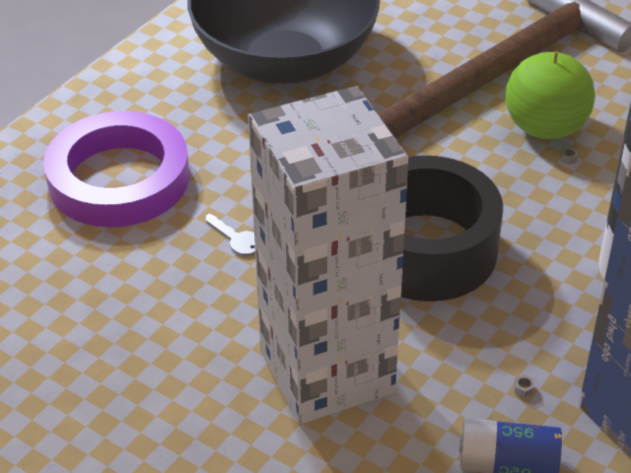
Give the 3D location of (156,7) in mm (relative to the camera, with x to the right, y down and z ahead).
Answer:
(-337, -485, 2819)

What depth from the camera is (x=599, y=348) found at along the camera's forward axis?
32.96 inches

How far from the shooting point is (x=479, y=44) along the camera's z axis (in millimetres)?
1183

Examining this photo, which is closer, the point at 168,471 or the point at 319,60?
the point at 168,471

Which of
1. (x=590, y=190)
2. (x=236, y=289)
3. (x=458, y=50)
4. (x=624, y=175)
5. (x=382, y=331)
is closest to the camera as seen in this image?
(x=382, y=331)

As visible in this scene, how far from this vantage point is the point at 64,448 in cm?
86.6

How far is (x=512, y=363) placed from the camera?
916 mm

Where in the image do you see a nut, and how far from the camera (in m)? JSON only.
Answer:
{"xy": [569, 156], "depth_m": 1.062}

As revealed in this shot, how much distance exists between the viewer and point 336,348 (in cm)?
84.0

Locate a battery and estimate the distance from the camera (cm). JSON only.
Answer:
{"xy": [510, 447], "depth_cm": 82.7}

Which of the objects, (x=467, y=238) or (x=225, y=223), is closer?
(x=467, y=238)

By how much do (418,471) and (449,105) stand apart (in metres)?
0.37

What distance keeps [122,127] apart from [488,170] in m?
0.29

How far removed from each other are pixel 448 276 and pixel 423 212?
0.09 meters

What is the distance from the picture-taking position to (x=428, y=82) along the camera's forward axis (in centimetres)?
114.4

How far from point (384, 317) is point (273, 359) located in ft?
0.31

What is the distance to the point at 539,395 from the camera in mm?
895

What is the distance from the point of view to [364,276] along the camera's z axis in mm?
805

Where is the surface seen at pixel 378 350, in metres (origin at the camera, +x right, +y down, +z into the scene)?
(0.040, 0.073, 0.859)
